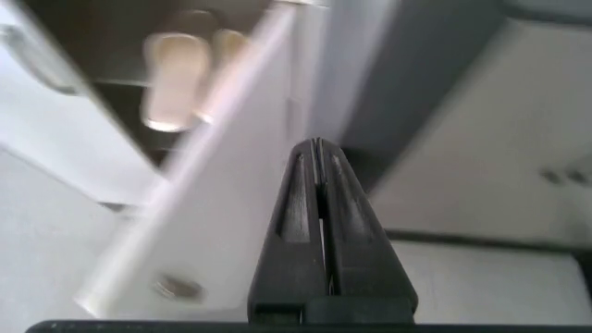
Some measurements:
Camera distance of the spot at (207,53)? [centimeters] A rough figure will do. 48 centimetres
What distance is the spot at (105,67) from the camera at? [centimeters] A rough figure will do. 50 centimetres
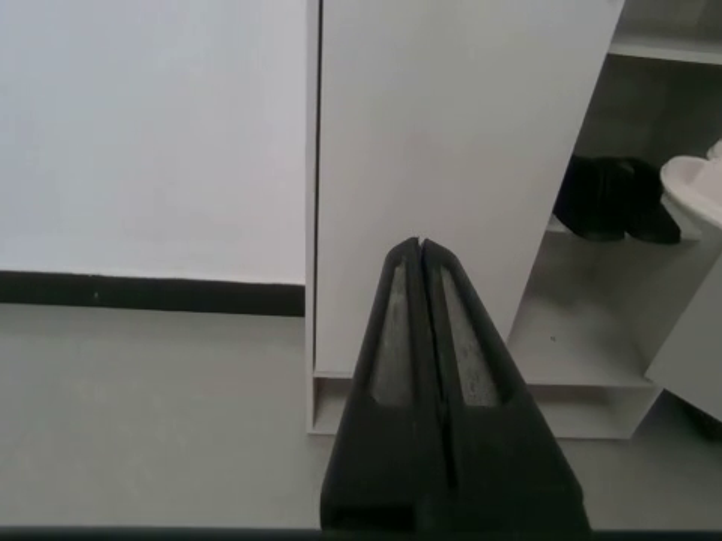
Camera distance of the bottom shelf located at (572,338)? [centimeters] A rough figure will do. 71 centimetres
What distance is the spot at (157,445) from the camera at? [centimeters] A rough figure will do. 69 centimetres
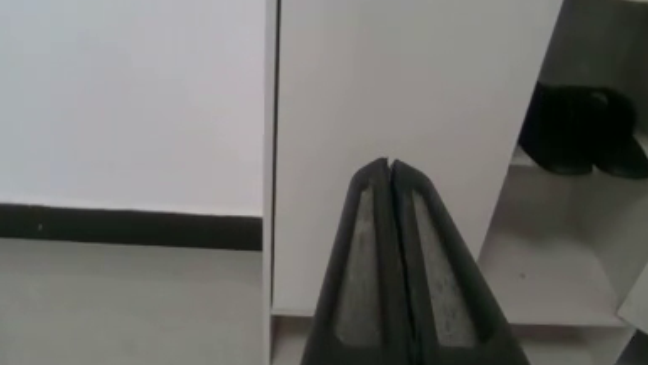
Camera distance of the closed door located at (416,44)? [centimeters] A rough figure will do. 46 centimetres
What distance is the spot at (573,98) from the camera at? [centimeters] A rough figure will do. 71 centimetres
